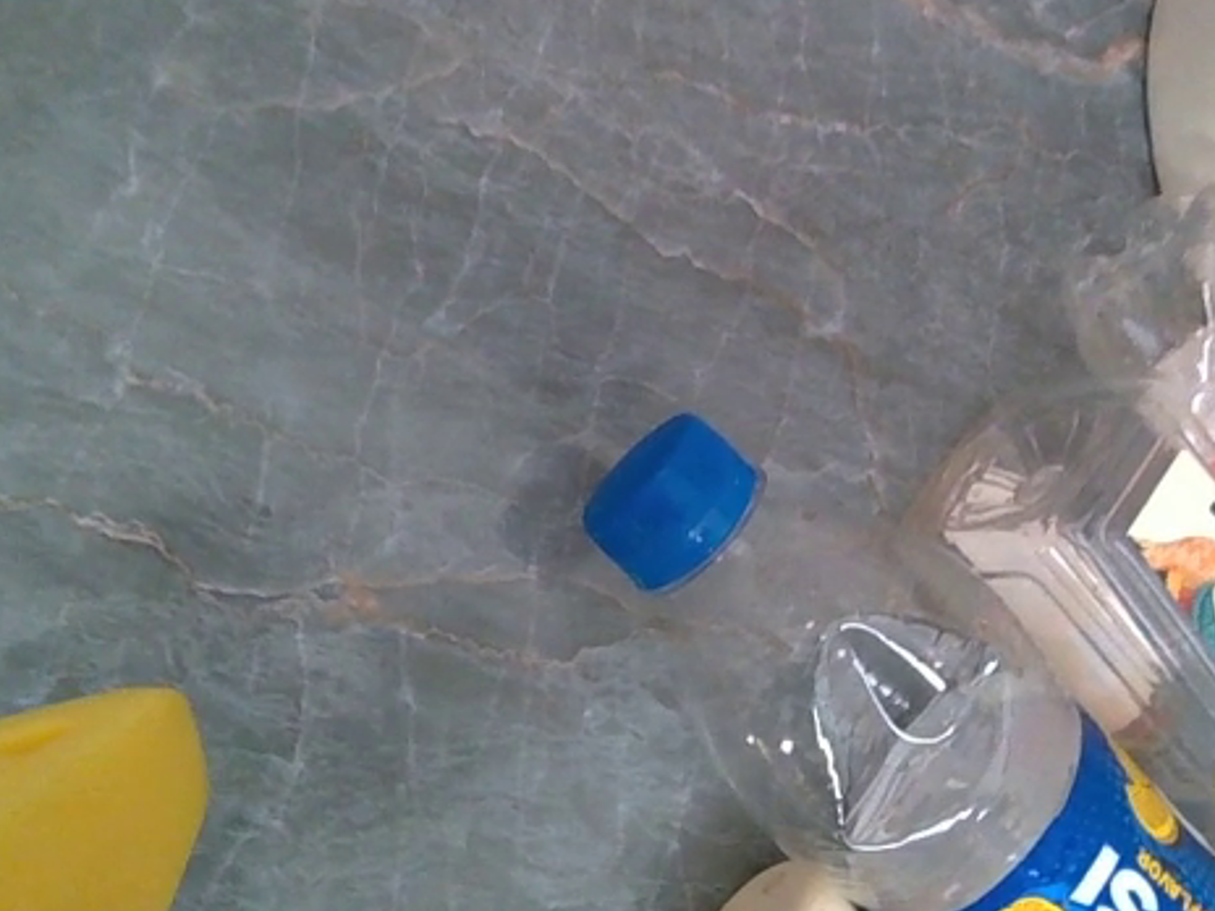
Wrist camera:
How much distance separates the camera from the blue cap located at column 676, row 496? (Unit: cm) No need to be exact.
approximately 18 cm

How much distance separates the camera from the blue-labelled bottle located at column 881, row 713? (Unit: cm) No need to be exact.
approximately 18 cm

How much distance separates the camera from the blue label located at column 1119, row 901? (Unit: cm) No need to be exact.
approximately 19 cm

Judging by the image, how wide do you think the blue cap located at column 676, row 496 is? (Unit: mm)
approximately 29 mm

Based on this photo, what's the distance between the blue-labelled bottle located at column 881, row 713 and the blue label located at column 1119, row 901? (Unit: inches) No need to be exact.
approximately 2 in

